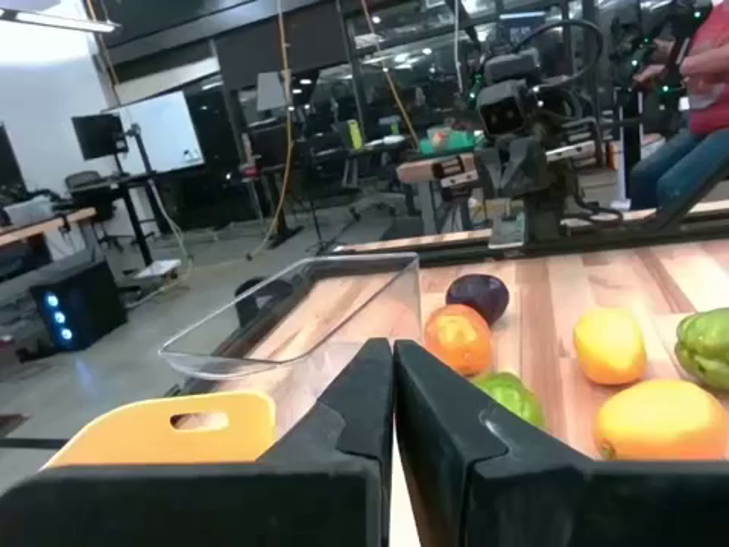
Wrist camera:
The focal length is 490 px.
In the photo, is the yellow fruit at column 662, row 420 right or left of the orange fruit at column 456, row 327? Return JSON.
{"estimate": "right"}

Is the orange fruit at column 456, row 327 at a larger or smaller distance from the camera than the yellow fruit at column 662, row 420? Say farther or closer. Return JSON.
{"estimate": "farther"}

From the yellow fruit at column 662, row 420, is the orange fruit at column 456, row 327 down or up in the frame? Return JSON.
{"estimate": "up"}

